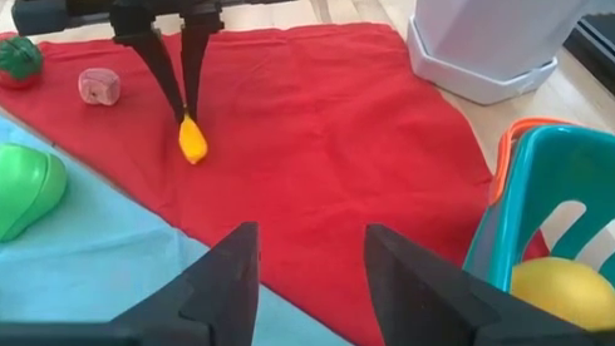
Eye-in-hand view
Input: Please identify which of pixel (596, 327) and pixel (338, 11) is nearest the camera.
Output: pixel (596, 327)
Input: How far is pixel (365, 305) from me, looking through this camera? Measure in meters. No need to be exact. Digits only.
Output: 0.24
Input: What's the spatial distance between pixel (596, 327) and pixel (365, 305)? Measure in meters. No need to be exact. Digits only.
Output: 0.11
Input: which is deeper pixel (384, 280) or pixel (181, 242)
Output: pixel (181, 242)
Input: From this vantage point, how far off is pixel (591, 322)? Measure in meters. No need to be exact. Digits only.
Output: 0.21
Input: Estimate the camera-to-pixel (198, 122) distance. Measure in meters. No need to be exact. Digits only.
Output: 0.32
